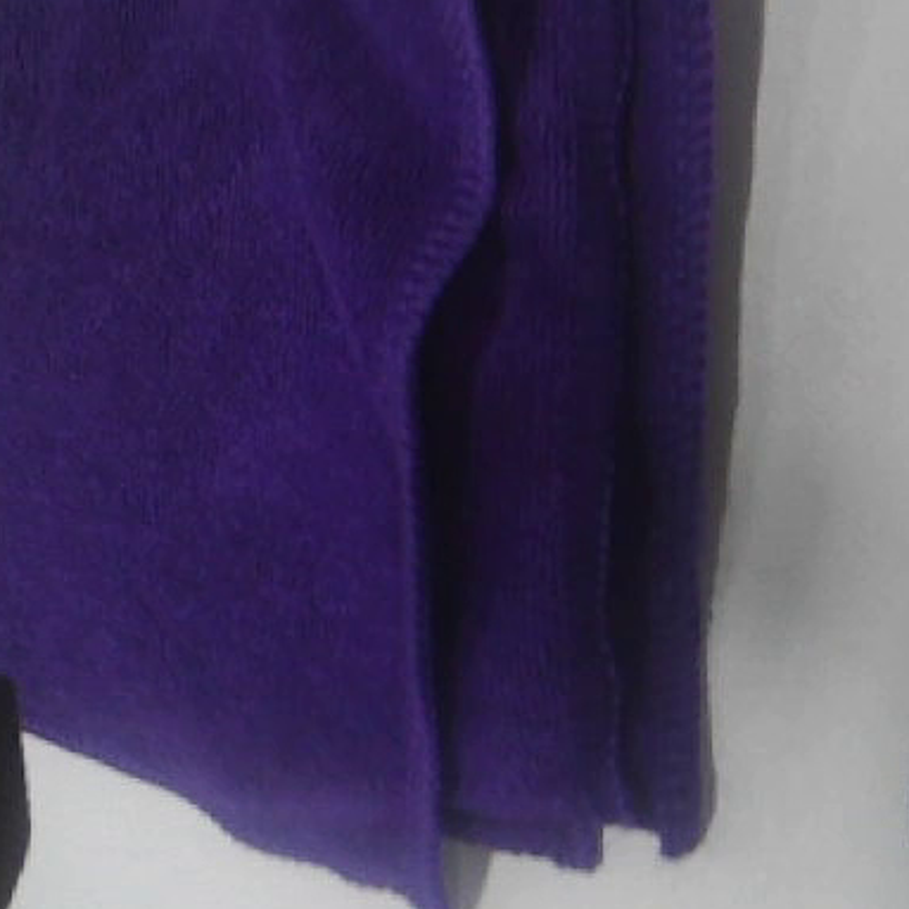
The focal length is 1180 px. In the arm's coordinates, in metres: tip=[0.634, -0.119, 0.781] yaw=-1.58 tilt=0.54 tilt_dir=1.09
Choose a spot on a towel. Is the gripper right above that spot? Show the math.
Towel: at (252, 345)
Where the gripper would land: (598, 653)
Gap right in the image ≈ -0.057 m
Gap up in the image ≈ 0.038 m
Image right, in the arm's axes = (cos(yaw), sin(yaw)) = (cos(-1.58), sin(-1.58)) = (-0.009, -1.000)
Image up, in the arm's axes = (-sin(yaw), cos(yaw)) = (1.000, -0.009)
Move = gap right · image right + gap up · image up = -0.057 · (-0.009, -1.000) + 0.038 · (1.000, -0.009) = (0.039, 0.057) m
New position = tip + move = (0.634, -0.119) + (0.039, 0.057) = (0.673, -0.062) m
Distance to move = √(0.039² + 0.057²) = 0.069 m
Lined up (within 0.02 m)? 0.069 ≥ 0.02, so no
